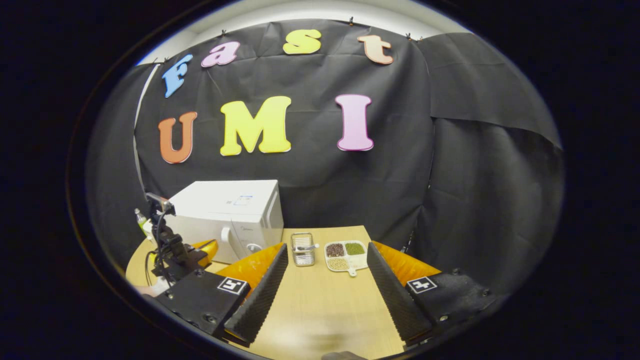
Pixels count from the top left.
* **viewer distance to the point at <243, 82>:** 0.543 m
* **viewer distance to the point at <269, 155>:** 0.671 m
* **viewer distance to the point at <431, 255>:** 0.628 m
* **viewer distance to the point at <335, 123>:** 0.636 m
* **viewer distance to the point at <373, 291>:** 0.358 m
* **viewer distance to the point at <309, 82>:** 0.576 m
